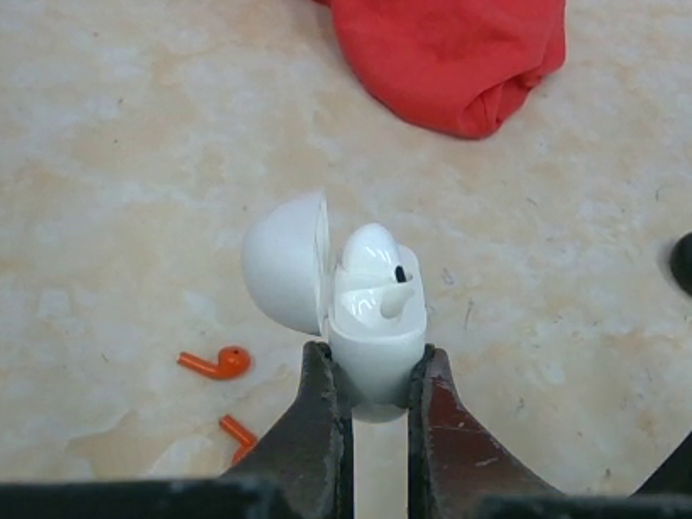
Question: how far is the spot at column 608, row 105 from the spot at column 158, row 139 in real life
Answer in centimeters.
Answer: 32.8

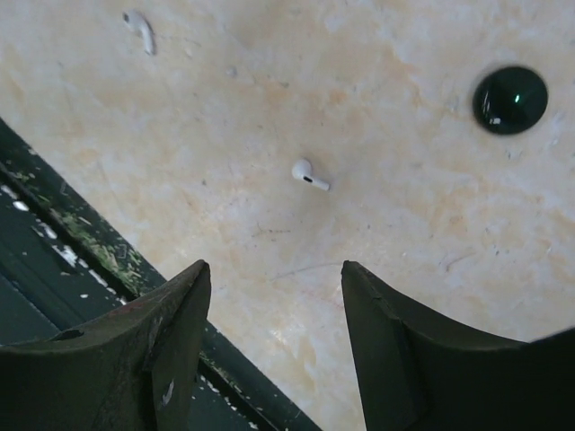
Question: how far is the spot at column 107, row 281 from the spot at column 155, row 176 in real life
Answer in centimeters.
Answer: 10.6

